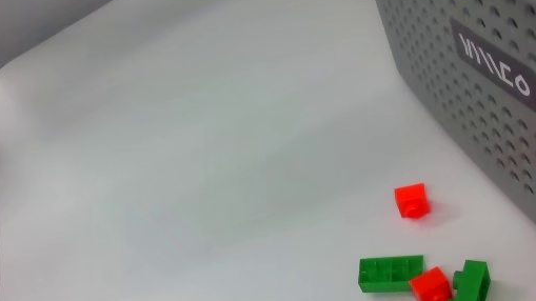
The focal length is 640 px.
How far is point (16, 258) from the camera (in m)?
0.488
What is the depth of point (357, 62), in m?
0.459
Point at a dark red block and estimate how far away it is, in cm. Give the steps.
Location: (411, 197)
Opposite edges: (408, 186), (416, 218)
Apparent size = sqrt((416 - 408)^2 + (218 - 186)^2) = 33 px
Actual size ≈ 1.8 cm
Depth = focal length * actual size / apparent size = 640 * 1.8 / 33 = 34.9 cm
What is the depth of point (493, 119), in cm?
28.6
